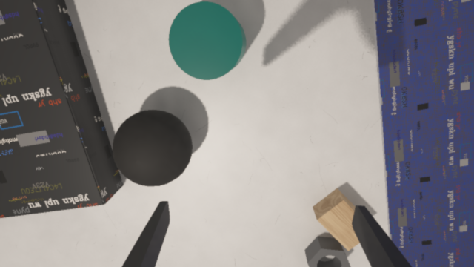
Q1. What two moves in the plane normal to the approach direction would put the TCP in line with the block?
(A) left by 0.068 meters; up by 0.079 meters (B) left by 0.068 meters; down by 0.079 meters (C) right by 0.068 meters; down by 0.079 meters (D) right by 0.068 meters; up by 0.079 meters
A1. C

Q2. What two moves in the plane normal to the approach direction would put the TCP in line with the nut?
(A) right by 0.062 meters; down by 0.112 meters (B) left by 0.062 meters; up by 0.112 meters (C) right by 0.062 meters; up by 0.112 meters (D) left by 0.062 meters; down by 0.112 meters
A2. A

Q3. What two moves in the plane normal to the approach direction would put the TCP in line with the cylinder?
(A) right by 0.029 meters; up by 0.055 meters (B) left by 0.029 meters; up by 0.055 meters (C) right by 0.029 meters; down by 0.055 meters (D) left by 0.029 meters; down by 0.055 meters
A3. B

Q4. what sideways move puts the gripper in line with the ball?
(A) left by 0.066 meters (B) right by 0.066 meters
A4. A

